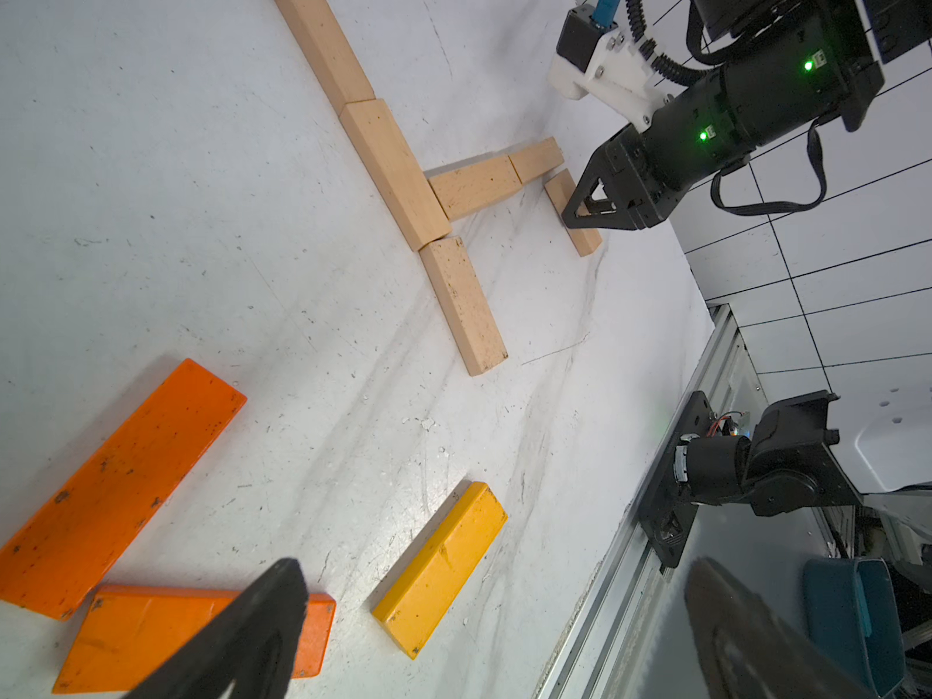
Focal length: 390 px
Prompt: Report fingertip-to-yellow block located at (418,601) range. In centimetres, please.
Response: 14.1

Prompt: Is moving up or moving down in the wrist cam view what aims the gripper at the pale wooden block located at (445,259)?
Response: up

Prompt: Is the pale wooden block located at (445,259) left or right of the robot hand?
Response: left

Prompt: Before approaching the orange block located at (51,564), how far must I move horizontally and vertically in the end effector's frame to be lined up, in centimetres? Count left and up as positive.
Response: 14.7, -3.2

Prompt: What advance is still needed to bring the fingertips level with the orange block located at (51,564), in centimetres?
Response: 2.7

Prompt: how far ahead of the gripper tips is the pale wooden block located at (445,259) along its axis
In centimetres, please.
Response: 20.0

